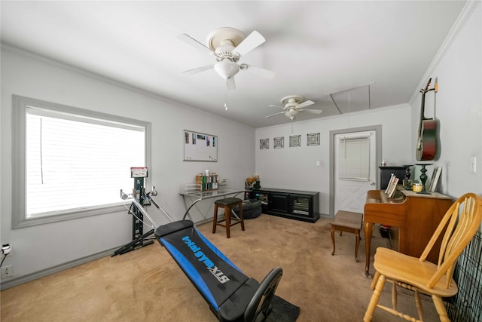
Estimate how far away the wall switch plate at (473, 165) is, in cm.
131.2
